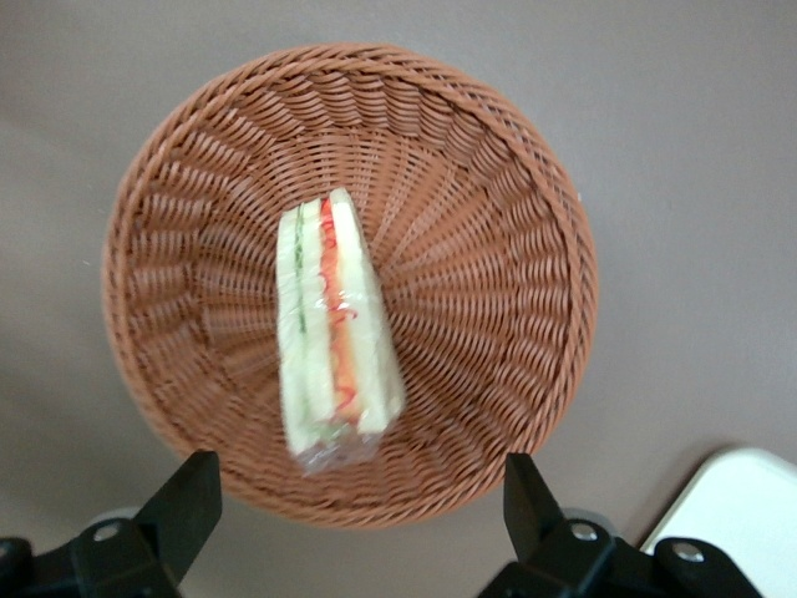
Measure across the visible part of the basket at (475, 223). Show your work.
Actual size ~ 28.8 cm
Edge pixels: (155, 130), (547, 436)
Apparent size = sqrt((547 - 155)**2 + (436 - 130)**2) = 497 px
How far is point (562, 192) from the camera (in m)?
0.266
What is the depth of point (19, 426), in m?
0.364
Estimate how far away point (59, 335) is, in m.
0.348
